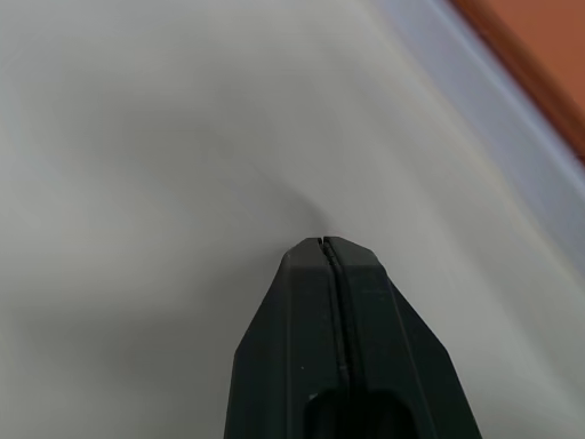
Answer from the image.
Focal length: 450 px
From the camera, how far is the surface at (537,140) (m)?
approx. 0.121 m
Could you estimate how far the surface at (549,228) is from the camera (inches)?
approx. 4.6 in
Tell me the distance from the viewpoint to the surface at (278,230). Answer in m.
approx. 0.107 m
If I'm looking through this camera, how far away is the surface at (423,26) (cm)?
approx. 13.2 cm
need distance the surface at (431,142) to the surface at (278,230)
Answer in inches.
approx. 2.0 in
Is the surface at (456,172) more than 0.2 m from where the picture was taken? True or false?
false
